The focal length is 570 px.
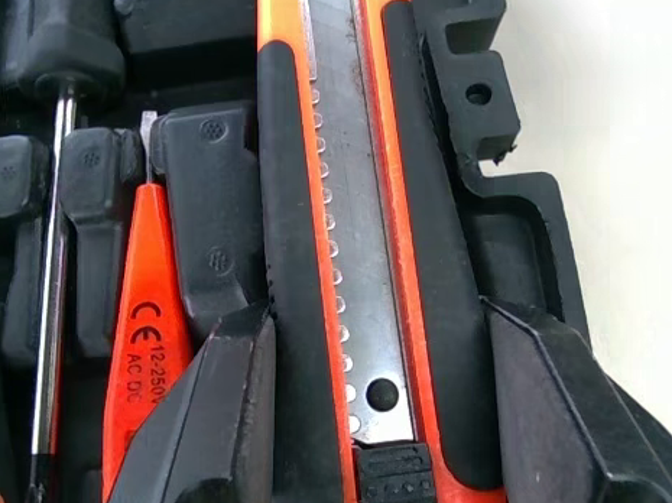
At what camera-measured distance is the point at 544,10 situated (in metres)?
0.151

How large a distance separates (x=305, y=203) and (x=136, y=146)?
1.60 inches

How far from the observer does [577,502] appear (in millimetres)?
63

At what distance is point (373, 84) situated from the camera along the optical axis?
0.117m

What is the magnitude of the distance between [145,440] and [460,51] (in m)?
0.094

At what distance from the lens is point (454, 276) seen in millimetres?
103

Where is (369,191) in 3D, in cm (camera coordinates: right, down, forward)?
(0.7, -1.2, 11.4)

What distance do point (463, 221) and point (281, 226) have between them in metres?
0.033

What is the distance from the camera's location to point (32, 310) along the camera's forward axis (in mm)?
114

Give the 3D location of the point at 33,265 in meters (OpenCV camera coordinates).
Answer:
(-0.063, 0.003, 0.118)

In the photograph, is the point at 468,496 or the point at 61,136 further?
the point at 61,136

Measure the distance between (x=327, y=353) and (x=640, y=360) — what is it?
69mm

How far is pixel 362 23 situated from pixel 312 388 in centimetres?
7.7

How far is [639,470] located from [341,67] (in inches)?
3.78

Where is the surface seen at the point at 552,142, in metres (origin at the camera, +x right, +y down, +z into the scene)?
(0.052, -0.026, 0.138)

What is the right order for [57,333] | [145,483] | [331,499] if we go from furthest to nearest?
[57,333] → [331,499] → [145,483]

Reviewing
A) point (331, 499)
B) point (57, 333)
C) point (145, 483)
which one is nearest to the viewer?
point (145, 483)

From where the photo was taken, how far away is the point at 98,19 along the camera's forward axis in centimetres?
13.2

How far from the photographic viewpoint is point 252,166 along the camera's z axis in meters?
0.111

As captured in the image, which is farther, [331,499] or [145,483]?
[331,499]

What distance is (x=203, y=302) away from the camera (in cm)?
10.3

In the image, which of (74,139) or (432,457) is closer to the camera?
(432,457)

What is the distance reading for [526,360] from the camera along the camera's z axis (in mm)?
83
